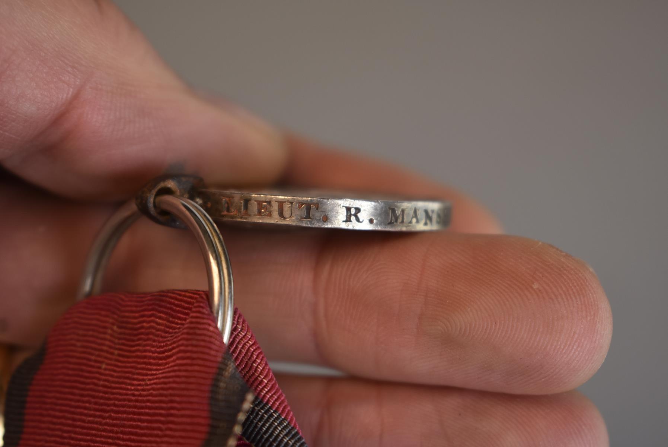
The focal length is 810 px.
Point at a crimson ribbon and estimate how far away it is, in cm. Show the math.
Location: (148, 379)
Endpoints: (12, 376), (277, 384)
Span in pixels = √((277 − 12)² + (384 − 376)²) = 265 px
Real span ≈ 3.0 cm
Depth = focal length × real span ÷ span in pixels = 810 × 3.0 ÷ 265 = 9.2 cm
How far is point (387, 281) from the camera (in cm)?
10.5
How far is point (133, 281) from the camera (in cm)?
11.7
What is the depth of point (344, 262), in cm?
10.9
